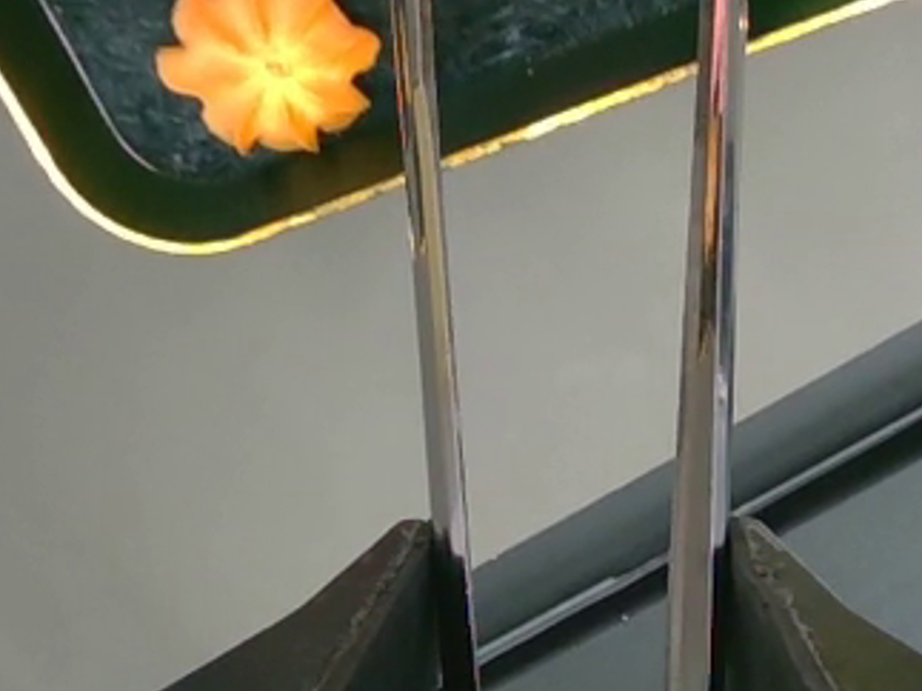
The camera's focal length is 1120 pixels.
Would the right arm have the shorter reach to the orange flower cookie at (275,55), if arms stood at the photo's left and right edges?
no
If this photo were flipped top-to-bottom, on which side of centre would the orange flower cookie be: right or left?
left
